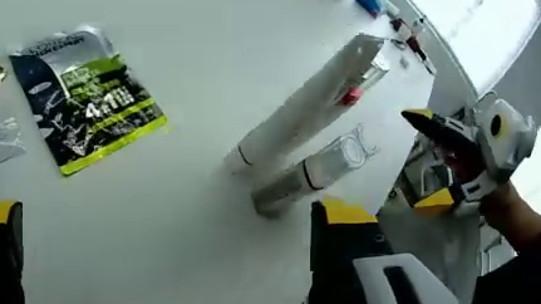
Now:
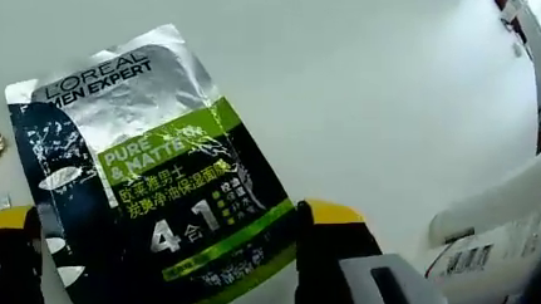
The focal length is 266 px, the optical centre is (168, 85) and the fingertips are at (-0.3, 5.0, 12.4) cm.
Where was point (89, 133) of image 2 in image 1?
[55, 68]
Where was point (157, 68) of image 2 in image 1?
[87, 41]
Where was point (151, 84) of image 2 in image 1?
[84, 48]
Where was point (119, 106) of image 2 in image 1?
[69, 57]
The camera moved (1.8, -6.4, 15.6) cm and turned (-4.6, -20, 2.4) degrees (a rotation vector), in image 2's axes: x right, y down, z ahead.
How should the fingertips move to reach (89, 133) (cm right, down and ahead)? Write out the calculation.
Same point in image 1: (55, 68)
Lens distortion: small
With the camera's turn undone = (55, 68) rotated by (4.6, 20, -2.4) degrees = (153, 51)
Parallax in y = 51 - 133 = -82 px
Pixels from centre = 51 - 85 = -34 px
Depth = (focal length * move down - pixels from centre * move ahead) / parallax = (266 * (-6.4) - (-34) * 15.6) / (-82) = (-1702.4 - (-530.4)) / (-82) = -1172 / (-82) = 14.3 cm
Right of the camera: about -4.4 cm
Down from the camera: about 2.7 cm
Offset = (right, down, depth) - fingertips = (-4.4, 2.7, 14.3) - (-0.3, 5.0, 12.4) = (-4.1, -2.3, 1.9) cm
Between the fingers? no
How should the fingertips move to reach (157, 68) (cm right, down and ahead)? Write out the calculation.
Same point in image 1: (87, 41)
Lens distortion: small
With the camera's turn undone = (87, 41) rotated by (4.6, 20, -2.4) degrees = (180, 22)
Parallax in y = 22 - 68 = -46 px
Pixels from centre = 22 - 85 = -63 px
Depth = (focal length * move down - pixels from centre * move ahead) / parallax = (266 * (-6.4) - (-63) * 15.6) / (-46) = (-1702.4 - (-982.8)) / (-46) = -719.6 / (-46) = 15.6 cm
Right of the camera = (x - centre x) * depth / focal length = (157 - 168) * 15.6 / 266 = -0.6 cm
Down from the camera = (y - centre y) * depth / focal length = (68 - 85) * 15.6 / 266 = -1.0 cm
Offset = (right, down, depth) - fingertips = (-0.6, -1.0, 15.6) - (-0.3, 5.0, 12.4) = (-0.3, -6.0, 3.2) cm
Between the fingers? no
